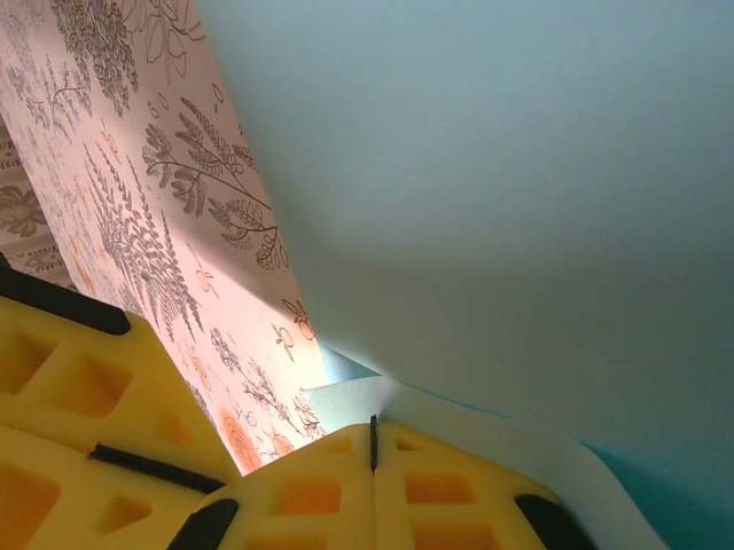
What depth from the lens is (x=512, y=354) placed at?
6.1 centimetres

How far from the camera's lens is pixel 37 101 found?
0.274 m

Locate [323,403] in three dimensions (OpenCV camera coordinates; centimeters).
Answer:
(-1.1, 3.2, 11.0)

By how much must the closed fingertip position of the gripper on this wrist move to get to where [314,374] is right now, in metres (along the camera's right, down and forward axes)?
(-0.015, -0.011, 0.017)

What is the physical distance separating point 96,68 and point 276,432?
141 mm

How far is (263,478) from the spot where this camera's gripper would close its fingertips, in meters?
0.031

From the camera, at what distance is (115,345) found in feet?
0.261

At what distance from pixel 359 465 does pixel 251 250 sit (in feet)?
0.199

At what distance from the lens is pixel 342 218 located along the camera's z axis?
78 millimetres

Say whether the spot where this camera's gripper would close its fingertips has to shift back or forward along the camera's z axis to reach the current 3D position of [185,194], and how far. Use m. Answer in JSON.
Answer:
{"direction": "forward", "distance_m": 0.040}

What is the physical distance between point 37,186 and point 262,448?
468mm

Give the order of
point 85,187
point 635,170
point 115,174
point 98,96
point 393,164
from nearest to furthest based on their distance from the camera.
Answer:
point 635,170
point 393,164
point 98,96
point 115,174
point 85,187

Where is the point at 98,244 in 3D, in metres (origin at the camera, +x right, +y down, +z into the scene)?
(-0.184, -0.020, 0.300)

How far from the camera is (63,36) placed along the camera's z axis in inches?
6.77

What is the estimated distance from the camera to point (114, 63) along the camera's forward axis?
138 mm

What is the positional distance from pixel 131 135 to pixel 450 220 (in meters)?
0.137

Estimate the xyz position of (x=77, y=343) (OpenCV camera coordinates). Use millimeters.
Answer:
(-51, 12, 77)

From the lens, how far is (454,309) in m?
0.066

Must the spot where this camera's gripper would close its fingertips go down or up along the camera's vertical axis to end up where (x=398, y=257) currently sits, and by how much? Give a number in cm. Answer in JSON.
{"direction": "up", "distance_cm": 3.8}

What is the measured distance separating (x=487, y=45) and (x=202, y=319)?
0.149 meters

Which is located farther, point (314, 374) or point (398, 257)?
point (314, 374)

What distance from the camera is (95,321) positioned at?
81 millimetres

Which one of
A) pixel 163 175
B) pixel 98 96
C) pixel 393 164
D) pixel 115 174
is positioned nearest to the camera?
pixel 393 164

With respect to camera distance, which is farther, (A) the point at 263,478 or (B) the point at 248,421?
(B) the point at 248,421

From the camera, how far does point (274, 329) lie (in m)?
0.119

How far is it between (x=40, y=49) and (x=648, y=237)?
0.270m

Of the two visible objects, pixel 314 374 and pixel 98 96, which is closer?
pixel 314 374
